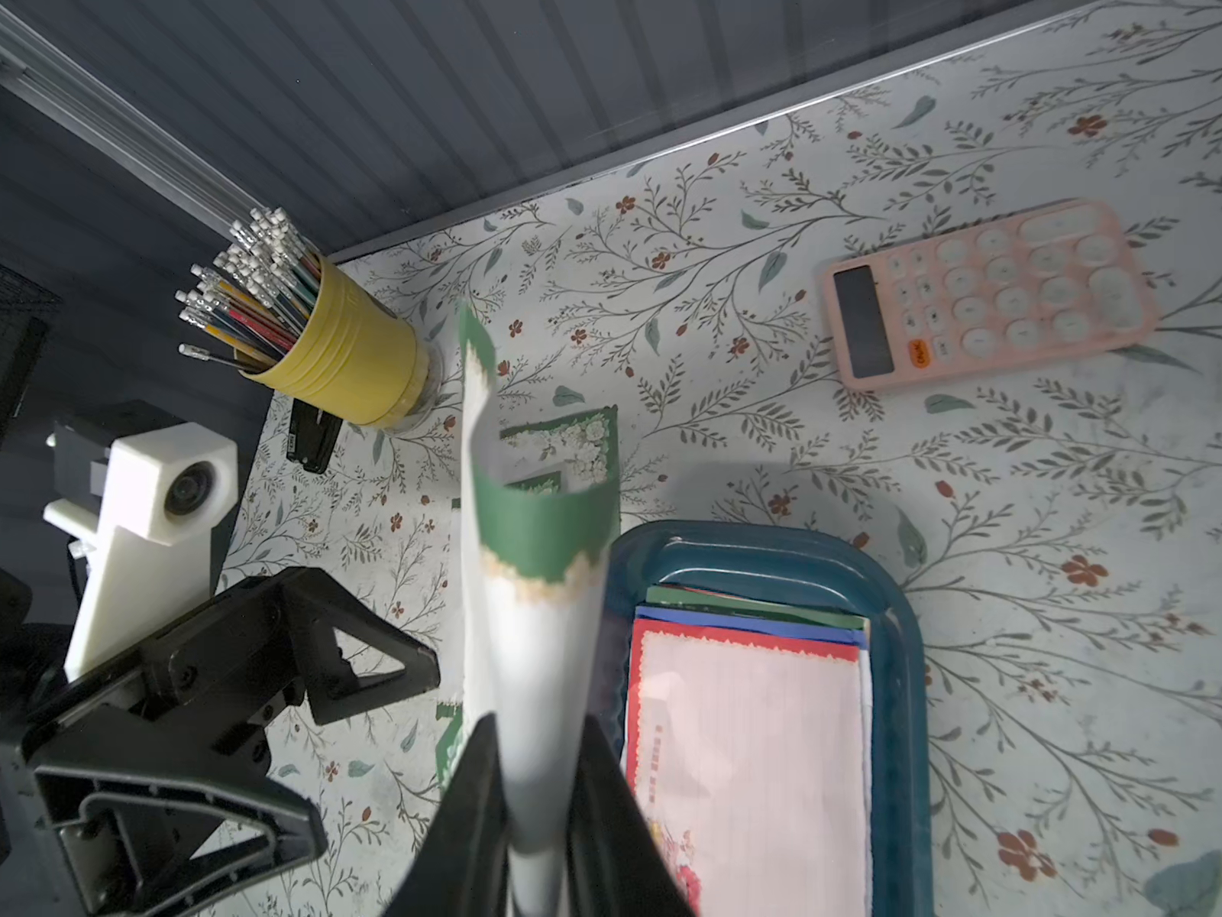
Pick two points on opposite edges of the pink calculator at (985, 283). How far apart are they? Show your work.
Real size ≈ 8.7 cm
Edge pixels: (972, 227), (1005, 368)
Size in pixels = sqrt((1005 - 972)^2 + (368 - 227)^2) = 145 px
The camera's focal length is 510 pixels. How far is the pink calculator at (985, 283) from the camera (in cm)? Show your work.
Depth = focal length * real size / size in pixels = 510 * 8.7 / 145 = 30.6 cm
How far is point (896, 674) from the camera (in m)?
0.255
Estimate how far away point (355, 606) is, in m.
0.225
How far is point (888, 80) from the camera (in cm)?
38.1
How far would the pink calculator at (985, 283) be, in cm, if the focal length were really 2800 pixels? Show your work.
Depth = focal length * real size / size in pixels = 2800 * 8.7 / 145 = 168.0 cm
